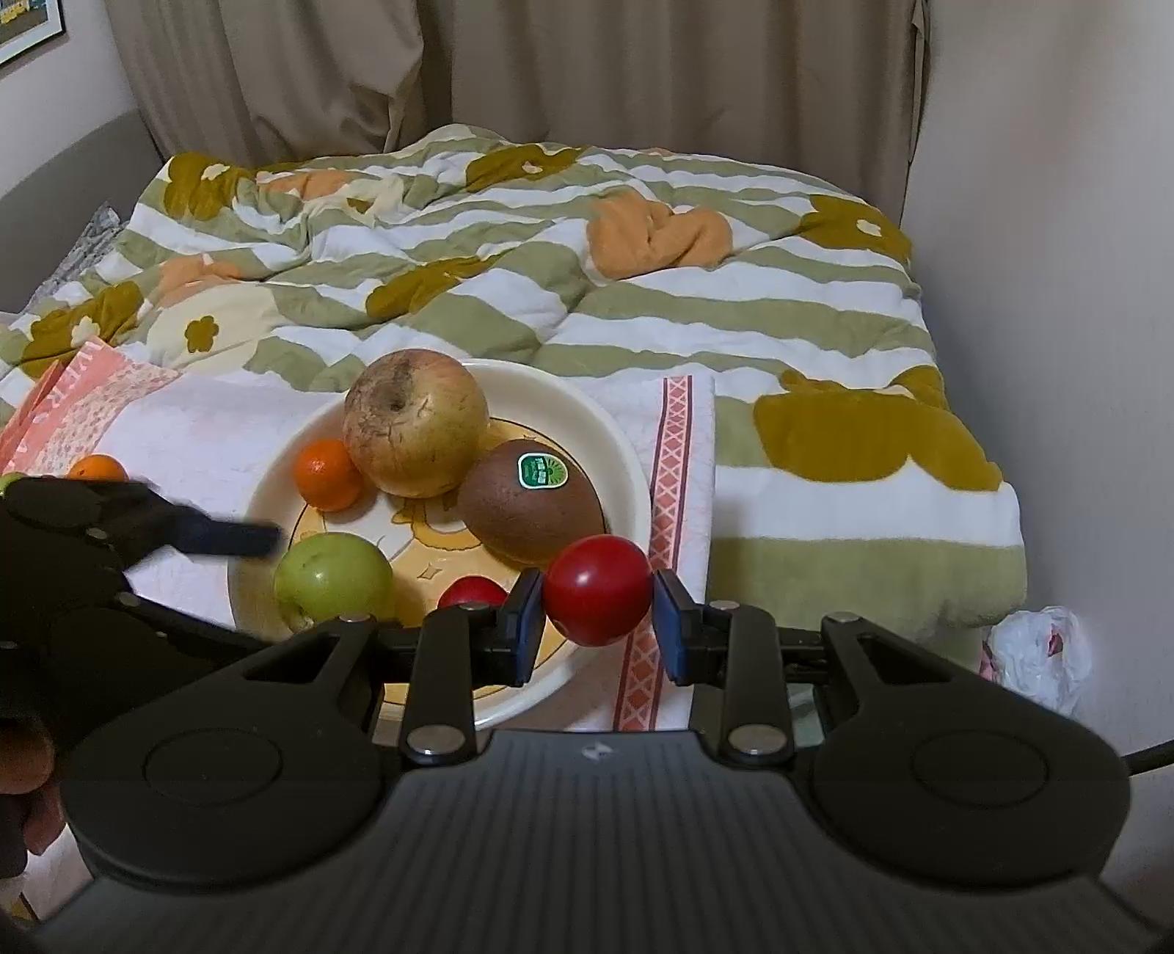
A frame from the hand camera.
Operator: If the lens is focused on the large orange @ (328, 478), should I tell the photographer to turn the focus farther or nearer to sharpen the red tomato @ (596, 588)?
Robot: Nearer.
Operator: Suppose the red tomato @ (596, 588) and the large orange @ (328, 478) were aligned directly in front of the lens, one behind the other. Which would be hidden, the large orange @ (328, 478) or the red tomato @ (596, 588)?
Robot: The large orange.
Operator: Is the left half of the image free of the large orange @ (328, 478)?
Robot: No.
